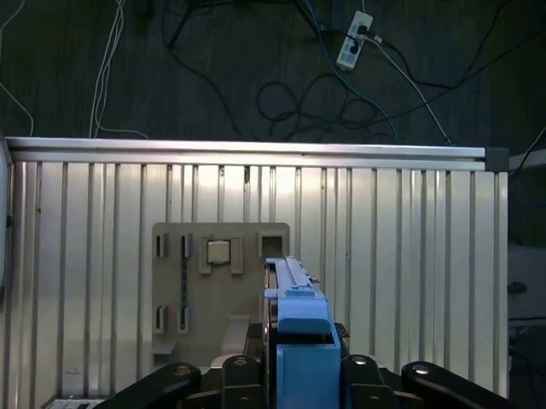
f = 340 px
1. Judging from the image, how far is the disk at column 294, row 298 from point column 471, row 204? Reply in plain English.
roughly 517 millimetres
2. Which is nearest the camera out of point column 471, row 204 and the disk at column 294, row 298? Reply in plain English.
The disk at column 294, row 298 is closest.
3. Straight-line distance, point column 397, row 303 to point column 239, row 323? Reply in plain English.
About 249 millimetres.
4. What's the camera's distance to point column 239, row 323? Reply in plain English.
Maybe 484 millimetres.
